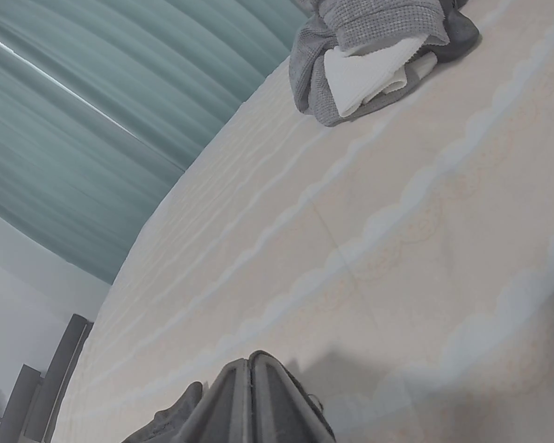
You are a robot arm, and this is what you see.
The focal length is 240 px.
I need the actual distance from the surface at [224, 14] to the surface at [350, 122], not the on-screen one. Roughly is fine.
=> Around 134 cm
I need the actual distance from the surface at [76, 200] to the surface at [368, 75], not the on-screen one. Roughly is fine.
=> Around 217 cm
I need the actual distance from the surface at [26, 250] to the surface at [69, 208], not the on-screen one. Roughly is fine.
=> Around 76 cm
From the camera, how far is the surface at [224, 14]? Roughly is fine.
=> Around 104 cm
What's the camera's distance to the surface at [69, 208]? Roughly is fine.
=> Around 158 cm
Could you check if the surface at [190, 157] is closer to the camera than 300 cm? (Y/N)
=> Y
